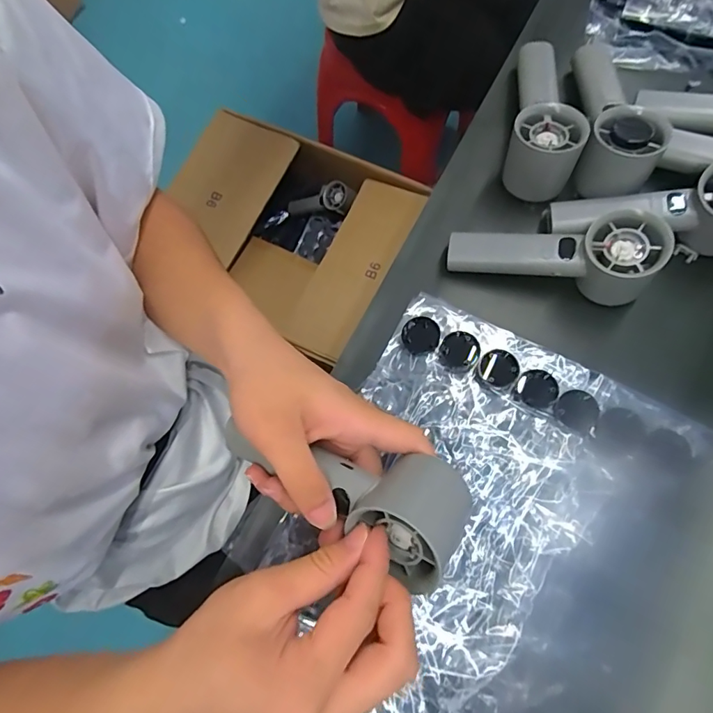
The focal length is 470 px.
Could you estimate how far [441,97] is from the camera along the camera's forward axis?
34.65 inches

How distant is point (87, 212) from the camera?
291 millimetres

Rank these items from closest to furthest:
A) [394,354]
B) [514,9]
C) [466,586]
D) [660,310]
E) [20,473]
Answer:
1. [20,473]
2. [466,586]
3. [394,354]
4. [660,310]
5. [514,9]

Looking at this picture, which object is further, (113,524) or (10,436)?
(113,524)

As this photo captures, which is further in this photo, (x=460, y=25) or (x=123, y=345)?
(x=460, y=25)

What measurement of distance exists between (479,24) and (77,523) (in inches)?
32.24

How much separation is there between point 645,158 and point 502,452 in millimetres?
248

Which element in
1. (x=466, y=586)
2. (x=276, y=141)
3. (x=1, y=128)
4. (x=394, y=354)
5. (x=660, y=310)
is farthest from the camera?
(x=276, y=141)

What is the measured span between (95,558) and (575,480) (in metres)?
0.359

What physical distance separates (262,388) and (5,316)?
0.131 m

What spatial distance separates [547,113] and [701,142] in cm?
13.6

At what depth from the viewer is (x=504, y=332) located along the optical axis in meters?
0.375

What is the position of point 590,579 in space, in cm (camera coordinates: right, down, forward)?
(16.2, 15.4, 32.4)

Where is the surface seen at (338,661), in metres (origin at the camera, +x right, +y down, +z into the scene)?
(-0.008, 0.132, 0.203)

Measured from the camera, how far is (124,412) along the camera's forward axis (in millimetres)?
332

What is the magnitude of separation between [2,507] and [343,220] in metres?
0.832

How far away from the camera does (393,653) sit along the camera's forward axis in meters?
0.218

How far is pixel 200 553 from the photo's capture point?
49.5cm

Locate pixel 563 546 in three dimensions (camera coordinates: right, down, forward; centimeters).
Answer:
(14.4, 13.2, 32.5)

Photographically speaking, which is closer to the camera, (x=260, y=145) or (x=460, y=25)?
(x=460, y=25)

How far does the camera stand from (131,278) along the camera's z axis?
34.3cm

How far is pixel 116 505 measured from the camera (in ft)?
1.147

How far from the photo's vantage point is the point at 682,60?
439 millimetres
